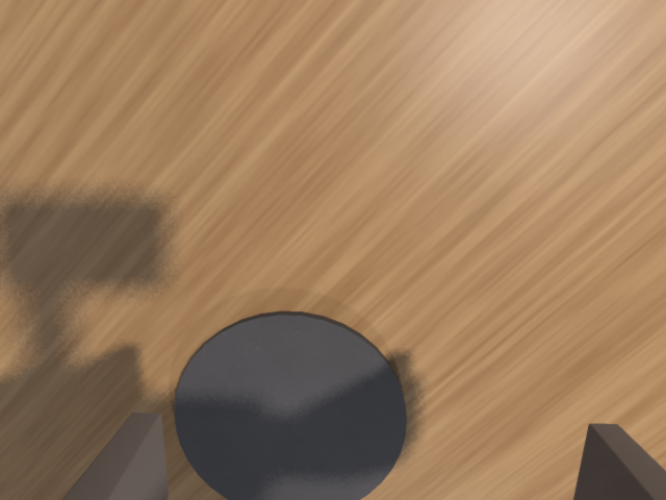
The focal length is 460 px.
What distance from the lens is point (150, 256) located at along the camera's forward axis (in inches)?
6.79

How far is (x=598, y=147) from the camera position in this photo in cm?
15.9

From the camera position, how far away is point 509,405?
185 mm

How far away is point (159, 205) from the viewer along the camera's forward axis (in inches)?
6.58

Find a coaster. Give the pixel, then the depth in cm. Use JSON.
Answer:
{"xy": [290, 410], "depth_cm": 18.4}

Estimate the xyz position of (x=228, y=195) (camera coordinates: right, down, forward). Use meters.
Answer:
(-0.038, -0.020, 0.166)

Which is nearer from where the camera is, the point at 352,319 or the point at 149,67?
the point at 149,67

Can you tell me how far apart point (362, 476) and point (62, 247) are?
14.9 centimetres

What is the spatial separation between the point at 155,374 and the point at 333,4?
6.00 inches

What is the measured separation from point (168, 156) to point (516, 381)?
0.518ft

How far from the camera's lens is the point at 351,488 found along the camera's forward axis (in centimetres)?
19.3

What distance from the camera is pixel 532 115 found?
6.15 inches

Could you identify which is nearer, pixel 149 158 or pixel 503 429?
pixel 149 158

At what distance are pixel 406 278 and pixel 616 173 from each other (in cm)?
8.2

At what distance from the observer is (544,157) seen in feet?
0.53

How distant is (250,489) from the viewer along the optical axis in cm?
19.4

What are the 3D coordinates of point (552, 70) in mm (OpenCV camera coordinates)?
(73, -60, 152)

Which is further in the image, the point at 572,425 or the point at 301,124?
the point at 572,425
